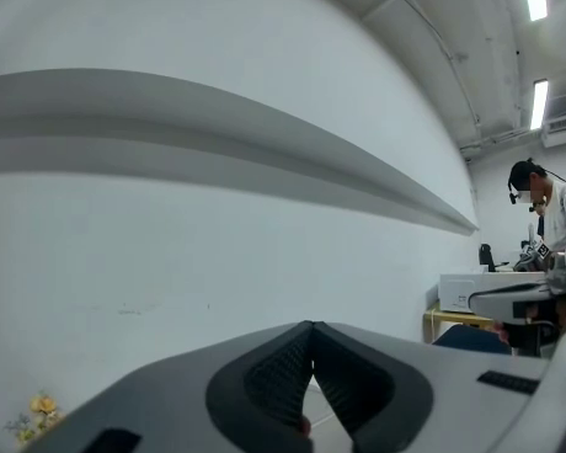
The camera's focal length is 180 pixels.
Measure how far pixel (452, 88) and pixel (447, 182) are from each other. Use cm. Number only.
160.2
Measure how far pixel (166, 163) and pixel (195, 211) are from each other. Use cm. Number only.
13.5
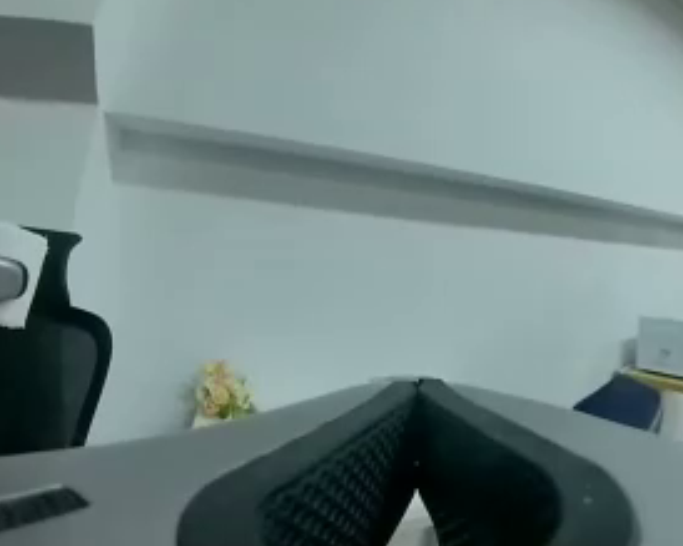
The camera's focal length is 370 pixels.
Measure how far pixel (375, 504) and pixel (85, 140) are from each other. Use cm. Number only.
102.3
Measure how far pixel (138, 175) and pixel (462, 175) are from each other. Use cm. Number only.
98.6
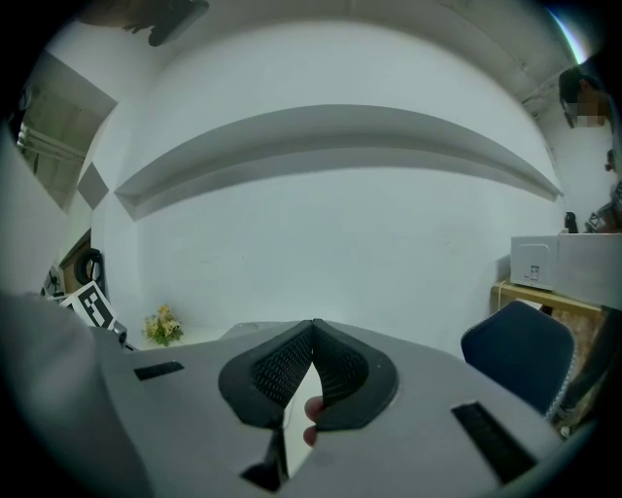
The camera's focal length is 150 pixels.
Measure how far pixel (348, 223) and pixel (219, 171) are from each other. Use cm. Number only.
56.4
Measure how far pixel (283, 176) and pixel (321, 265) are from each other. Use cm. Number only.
35.2
